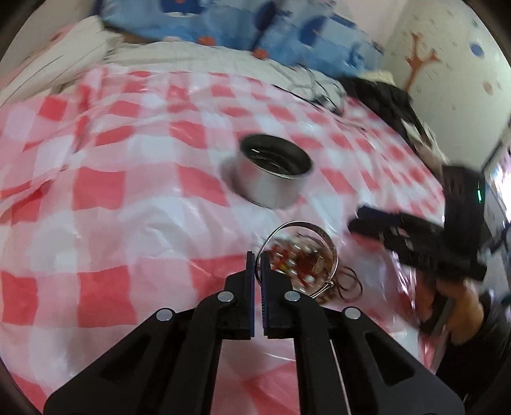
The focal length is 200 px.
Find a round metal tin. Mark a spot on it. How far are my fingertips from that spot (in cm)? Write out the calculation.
Where the fingertips would meet: at (253, 259), depth ≈ 13.1 cm
Round metal tin: at (271, 176), depth ≈ 20.3 cm
Ahead = object depth − fingertip depth = 20.3 − 13.1 = 7.2 cm
Right of the fingertips ≈ 1.9 cm
Down from the fingertips ≈ -6.8 cm
Total distance = √(ahead² + right² + down²) = √(7.2² + 1.9² + (-6.8)²) = 10.1 cm
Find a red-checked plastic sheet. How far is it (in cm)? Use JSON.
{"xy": [128, 192], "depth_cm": 15.6}
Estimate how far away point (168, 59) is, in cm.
47.2
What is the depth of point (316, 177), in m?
0.287
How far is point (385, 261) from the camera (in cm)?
21.2
